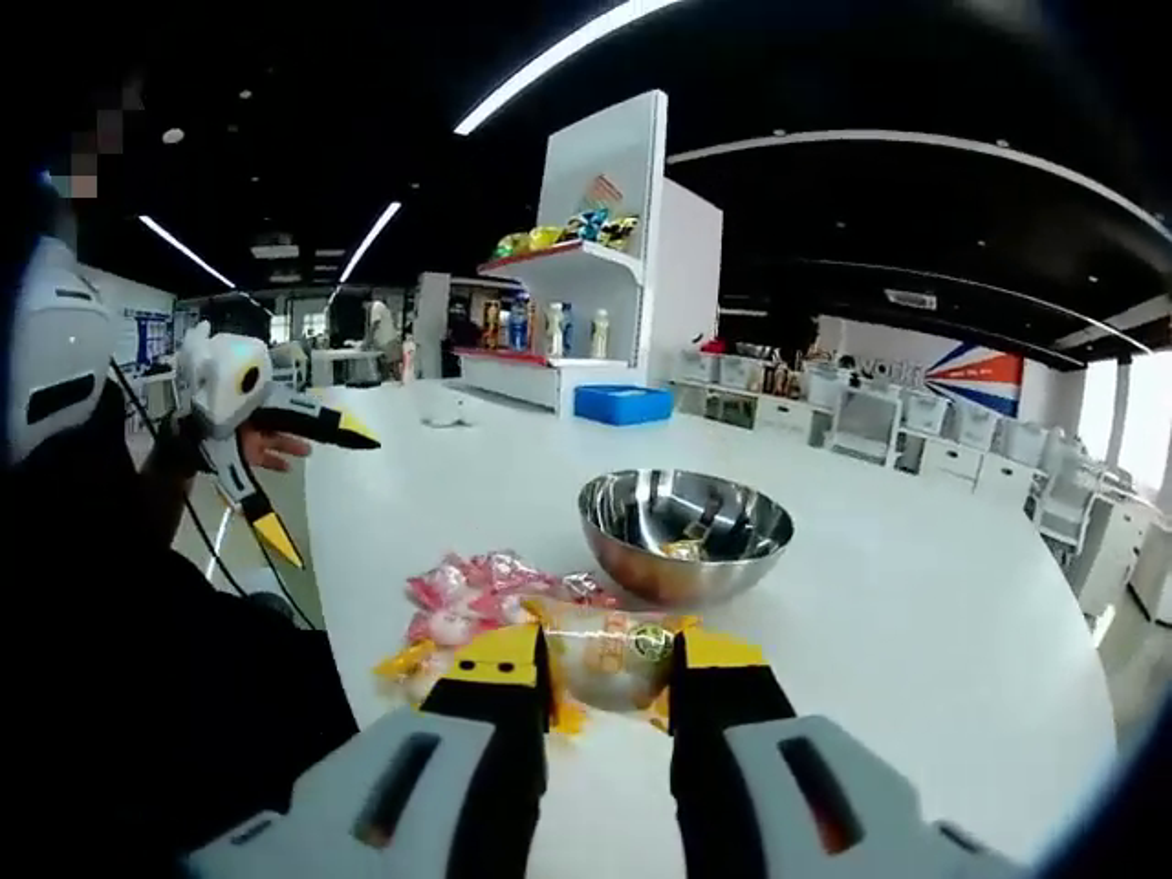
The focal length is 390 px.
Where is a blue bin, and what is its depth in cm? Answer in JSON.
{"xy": [623, 403], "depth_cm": 106.9}
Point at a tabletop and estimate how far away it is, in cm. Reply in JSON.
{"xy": [914, 605], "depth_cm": 30.2}
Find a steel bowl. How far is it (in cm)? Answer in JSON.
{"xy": [685, 533], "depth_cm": 38.3}
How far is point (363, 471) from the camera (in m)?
0.57
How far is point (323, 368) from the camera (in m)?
4.92
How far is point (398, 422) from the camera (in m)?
0.92
